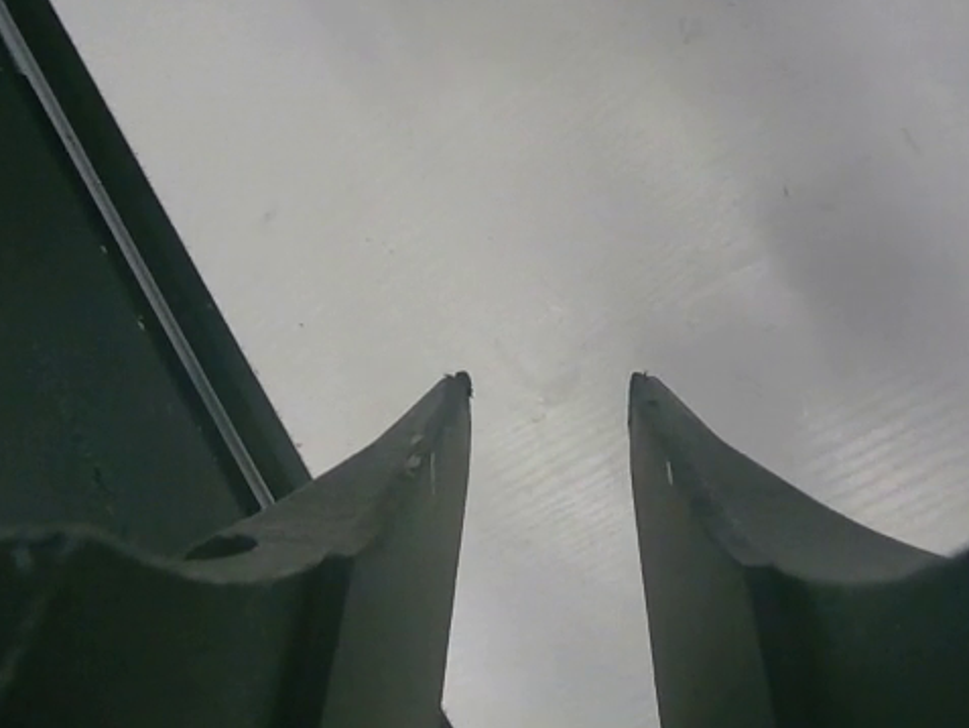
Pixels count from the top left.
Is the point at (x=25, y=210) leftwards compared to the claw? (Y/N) Y.
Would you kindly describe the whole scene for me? The camera looks past two dark, tapered gripper fingers towards a pale, mostly bare surface with a few small marks and faint reflections. On the left is a dark area with a thin grey strip running diagonally along it. Nothing is held between the fingers.
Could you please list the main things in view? Two gripper fingers, a pale surface, a dark edge with a grey strip
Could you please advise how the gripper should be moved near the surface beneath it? Lower it slowly and keep the pointed fingertips from scraping the surface.
